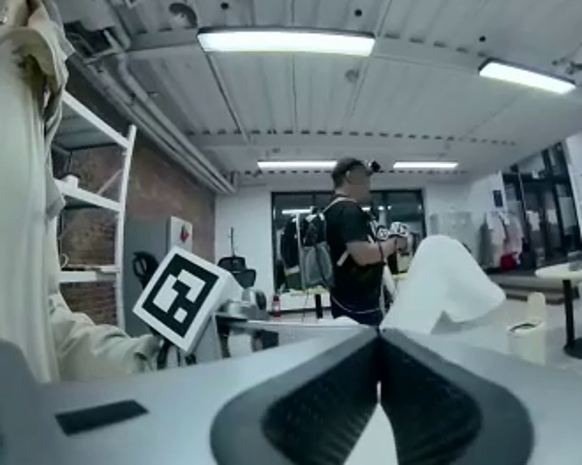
The spot at 258,205 and the spot at 540,71 differ in depth, and the closer of them is the spot at 540,71.
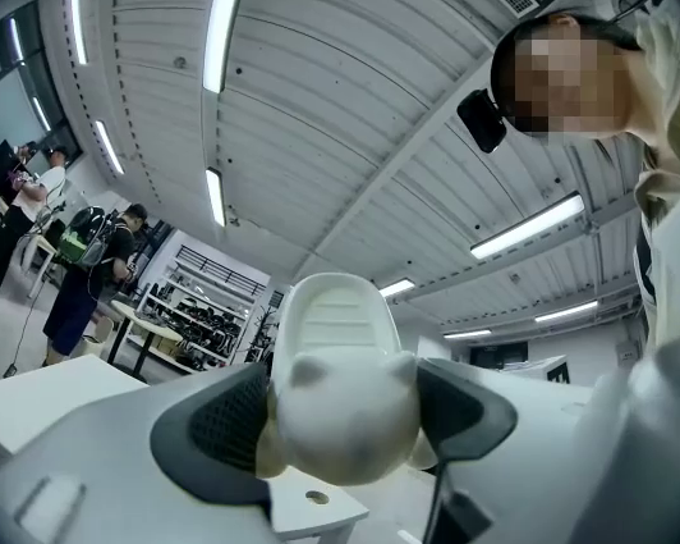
The spot at 343,268 and the spot at 375,100 differ in depth, and the closer of them is the spot at 375,100.
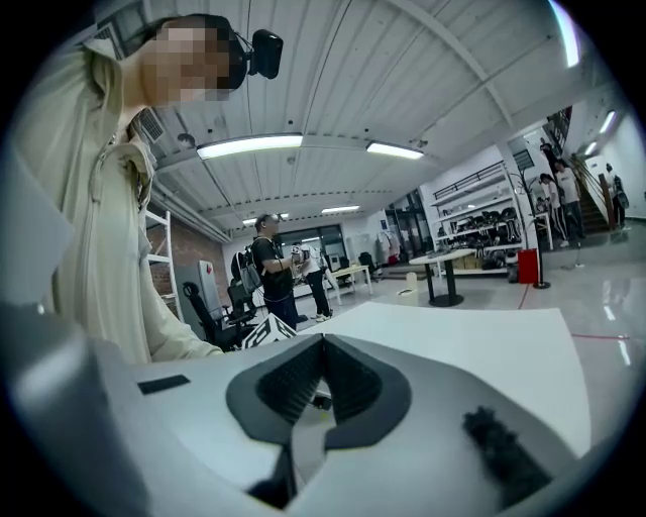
The spot at 282,199 and the spot at 190,315 differ in depth, and the closer of them is the spot at 190,315.
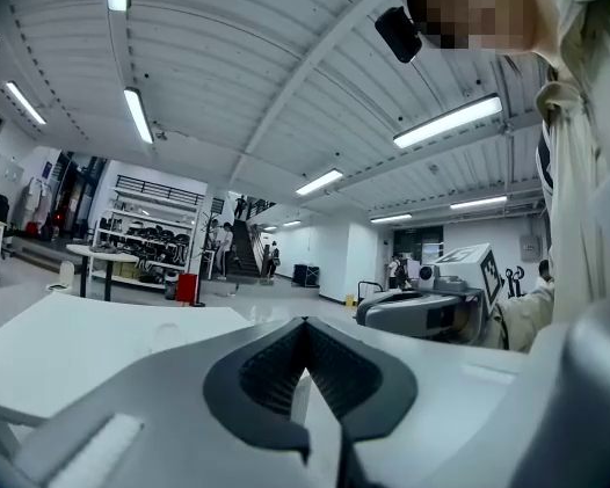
The spot at 304,281 and the spot at 350,317 differ in depth, and the closer of them is the spot at 350,317.
